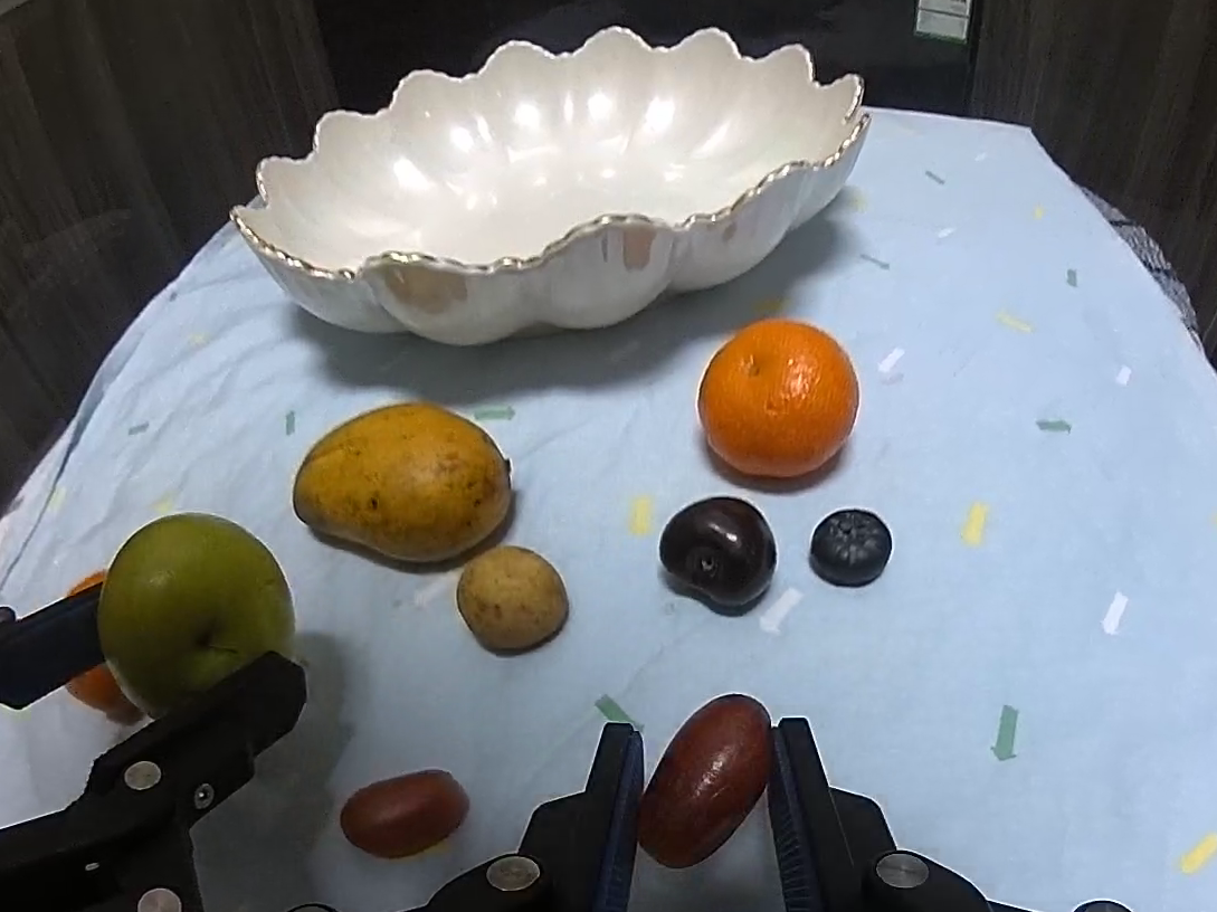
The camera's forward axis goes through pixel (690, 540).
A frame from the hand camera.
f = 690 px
Q1. xyz of the green apple relative to the camera, in millimetres, axes x right, y down, z forward.
A1. -101, 8, 109

